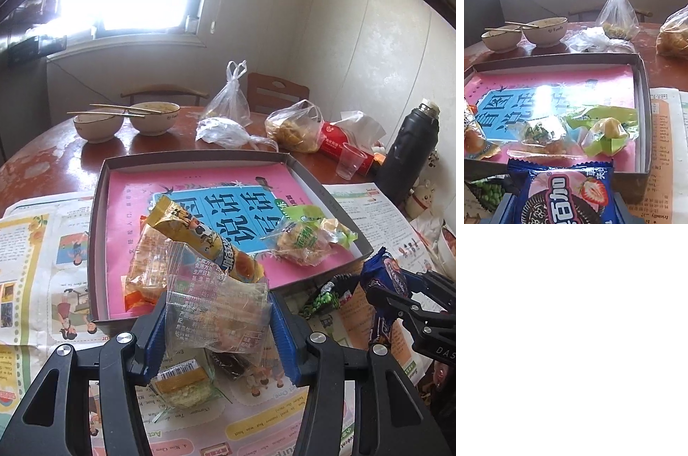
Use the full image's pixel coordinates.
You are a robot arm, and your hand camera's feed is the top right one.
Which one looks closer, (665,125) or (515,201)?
(515,201)

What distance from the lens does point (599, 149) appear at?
16.6cm

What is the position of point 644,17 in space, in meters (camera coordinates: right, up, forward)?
(0.407, 0.567, 1.164)

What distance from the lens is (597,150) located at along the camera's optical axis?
0.544 feet

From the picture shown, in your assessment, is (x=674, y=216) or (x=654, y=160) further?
(x=654, y=160)

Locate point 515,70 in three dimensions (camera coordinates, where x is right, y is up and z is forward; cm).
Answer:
(-10.5, 7.5, 37.1)

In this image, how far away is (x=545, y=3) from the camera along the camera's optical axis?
1269 millimetres

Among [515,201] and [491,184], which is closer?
[515,201]

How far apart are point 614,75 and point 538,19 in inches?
47.29

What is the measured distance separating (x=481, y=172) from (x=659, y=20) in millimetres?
1315

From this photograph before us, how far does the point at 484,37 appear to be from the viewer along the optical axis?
0.535 meters

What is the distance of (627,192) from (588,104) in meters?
0.136

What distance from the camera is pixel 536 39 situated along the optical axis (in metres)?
0.497

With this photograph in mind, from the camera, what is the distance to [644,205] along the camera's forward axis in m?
0.161

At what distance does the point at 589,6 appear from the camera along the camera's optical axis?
4.057ft

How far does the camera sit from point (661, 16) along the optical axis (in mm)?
1161

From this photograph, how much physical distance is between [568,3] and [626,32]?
929 mm

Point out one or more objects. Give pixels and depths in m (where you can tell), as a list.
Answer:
- knotted clear bag (617, 17)
- green pea packet (491, 195): 0.134 m
- blue strawberry Oreo packet (565, 213): 0.093 m
